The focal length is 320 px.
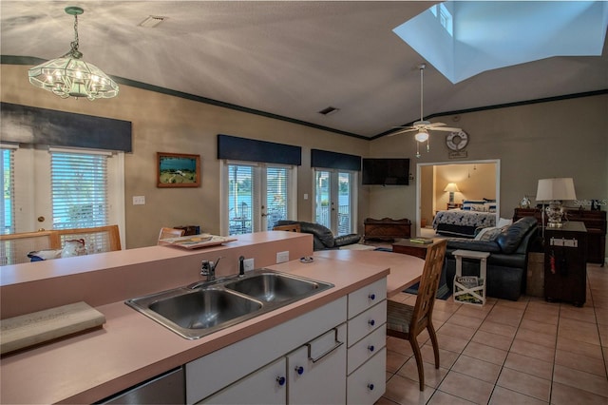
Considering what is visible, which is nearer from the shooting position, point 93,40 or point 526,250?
point 93,40

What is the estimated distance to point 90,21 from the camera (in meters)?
2.80

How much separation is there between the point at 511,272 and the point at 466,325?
114 cm

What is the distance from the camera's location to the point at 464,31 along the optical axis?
17.2 feet

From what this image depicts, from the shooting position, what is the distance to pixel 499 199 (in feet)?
22.7

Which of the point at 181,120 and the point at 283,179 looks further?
the point at 283,179

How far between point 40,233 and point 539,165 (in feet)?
26.1

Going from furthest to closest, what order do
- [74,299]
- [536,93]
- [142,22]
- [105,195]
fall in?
[536,93] → [105,195] → [142,22] → [74,299]

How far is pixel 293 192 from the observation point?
646 cm

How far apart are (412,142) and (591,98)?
11.0ft

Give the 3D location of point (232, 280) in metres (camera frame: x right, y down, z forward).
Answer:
(-0.39, 0.43, 1.74)

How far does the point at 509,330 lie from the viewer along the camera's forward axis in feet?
10.3

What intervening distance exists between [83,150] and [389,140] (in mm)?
6726

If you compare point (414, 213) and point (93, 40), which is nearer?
point (93, 40)

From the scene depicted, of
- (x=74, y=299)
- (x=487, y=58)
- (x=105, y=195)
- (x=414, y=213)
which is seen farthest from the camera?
(x=414, y=213)

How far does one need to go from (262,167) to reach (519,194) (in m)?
5.35

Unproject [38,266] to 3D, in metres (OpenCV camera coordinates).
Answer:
(-1.16, 0.28, 1.40)

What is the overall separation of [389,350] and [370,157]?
642cm

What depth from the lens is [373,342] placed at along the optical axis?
1907 millimetres

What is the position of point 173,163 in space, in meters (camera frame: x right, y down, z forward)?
(-1.82, -0.55, 4.46)

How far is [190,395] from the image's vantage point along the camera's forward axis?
1.00 metres

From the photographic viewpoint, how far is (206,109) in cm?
484

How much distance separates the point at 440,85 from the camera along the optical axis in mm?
5703
